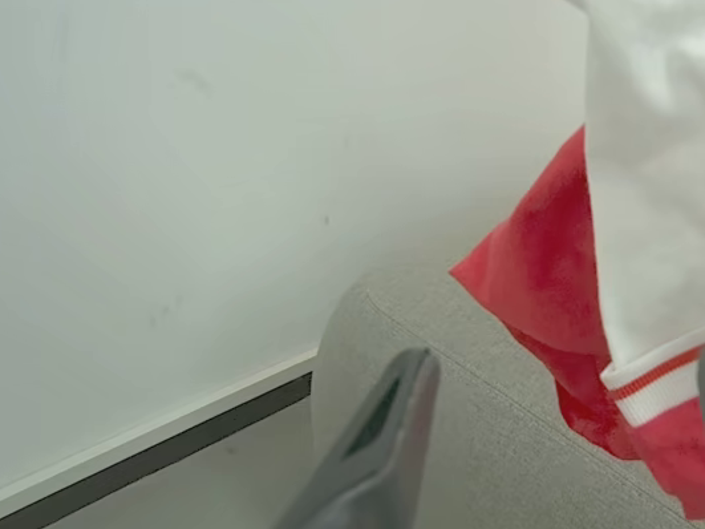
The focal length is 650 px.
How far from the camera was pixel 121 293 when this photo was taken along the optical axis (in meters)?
0.724

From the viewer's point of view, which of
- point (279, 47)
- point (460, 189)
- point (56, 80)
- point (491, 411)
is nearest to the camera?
point (491, 411)

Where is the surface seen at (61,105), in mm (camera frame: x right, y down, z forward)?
(-228, -128, 625)

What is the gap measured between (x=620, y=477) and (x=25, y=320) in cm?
54.4

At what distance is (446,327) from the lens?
21.15 inches

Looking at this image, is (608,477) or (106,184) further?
(106,184)

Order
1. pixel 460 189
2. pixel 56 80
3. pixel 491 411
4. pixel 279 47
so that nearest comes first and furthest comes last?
pixel 491 411 → pixel 56 80 → pixel 279 47 → pixel 460 189

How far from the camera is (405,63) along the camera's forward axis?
814 millimetres

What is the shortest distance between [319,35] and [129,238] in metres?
0.279

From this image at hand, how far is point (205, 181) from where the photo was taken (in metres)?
0.727

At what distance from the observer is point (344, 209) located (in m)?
0.851

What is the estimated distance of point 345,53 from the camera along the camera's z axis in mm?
761

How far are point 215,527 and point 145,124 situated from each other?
439 mm

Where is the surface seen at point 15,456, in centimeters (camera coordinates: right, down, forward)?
(-31.7, 18.8, 72.4)

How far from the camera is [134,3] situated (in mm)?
624

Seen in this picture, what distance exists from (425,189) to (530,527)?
22.42 inches

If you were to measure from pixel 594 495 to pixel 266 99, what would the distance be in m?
0.518

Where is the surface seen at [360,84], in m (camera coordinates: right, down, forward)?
(0.013, -0.206, 0.788)

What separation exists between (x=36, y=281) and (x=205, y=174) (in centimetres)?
17.5

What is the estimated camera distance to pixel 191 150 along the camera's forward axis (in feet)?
2.317

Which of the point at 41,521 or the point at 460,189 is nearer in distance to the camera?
the point at 41,521

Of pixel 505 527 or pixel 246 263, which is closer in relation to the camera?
pixel 505 527

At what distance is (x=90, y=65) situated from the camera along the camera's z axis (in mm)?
625
